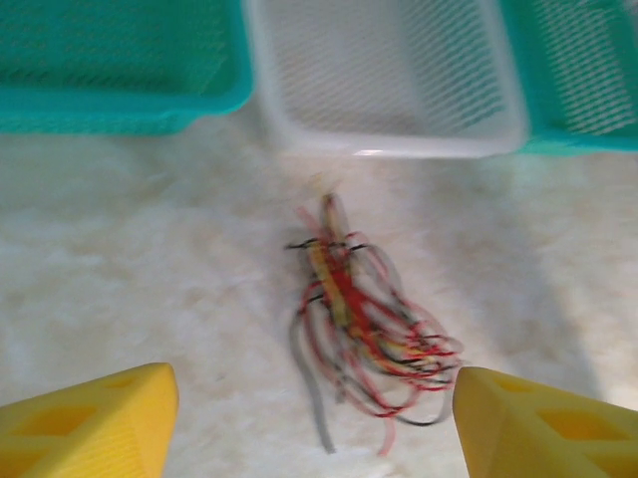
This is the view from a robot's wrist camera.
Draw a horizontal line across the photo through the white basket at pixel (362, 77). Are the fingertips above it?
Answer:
No.
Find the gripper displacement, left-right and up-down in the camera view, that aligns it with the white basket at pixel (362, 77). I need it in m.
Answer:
Needs 0.052 meters right and 0.046 meters up to point at the white basket at pixel (362, 77).
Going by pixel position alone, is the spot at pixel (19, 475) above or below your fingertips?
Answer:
The spot at pixel (19, 475) appears below the fingertips in the photo.
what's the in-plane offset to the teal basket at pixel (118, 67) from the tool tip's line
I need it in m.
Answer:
Shift 0.169 meters left and 0.061 meters up.
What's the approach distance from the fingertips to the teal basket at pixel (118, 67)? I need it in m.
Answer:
About 0.294 meters.
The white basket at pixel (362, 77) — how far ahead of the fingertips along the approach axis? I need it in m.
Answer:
That'd be 0.404 meters.
